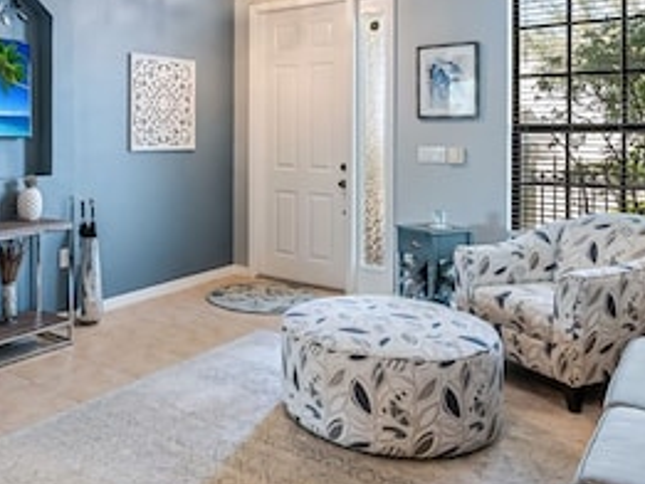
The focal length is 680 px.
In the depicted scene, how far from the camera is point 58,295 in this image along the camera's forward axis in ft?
14.4

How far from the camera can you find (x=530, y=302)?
11.8 ft

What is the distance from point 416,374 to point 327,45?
3.32m

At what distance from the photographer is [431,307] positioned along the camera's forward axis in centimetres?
343

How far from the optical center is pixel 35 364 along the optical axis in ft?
12.0

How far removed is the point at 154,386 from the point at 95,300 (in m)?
1.26

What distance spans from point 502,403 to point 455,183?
199cm

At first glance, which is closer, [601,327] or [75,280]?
[601,327]

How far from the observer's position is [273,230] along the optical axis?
589 centimetres

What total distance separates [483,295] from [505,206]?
1261 mm

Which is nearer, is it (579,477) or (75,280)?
(579,477)

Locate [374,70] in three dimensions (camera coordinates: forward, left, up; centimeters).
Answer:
(530, -38, 134)

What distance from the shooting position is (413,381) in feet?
9.16

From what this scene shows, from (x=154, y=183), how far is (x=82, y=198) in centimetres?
71

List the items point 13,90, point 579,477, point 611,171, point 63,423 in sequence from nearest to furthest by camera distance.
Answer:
point 579,477
point 63,423
point 13,90
point 611,171

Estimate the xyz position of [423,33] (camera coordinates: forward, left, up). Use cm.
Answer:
(496, -71, 152)

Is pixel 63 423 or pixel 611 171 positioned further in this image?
pixel 611 171

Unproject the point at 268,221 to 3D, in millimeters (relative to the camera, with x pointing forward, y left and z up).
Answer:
(5899, 495, 195)

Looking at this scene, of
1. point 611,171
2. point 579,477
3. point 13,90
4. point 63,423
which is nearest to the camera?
point 579,477

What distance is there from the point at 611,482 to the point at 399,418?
1008 mm

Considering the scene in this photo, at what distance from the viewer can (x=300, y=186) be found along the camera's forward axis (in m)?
5.70

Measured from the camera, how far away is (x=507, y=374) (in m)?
3.89

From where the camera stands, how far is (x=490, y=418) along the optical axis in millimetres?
3006
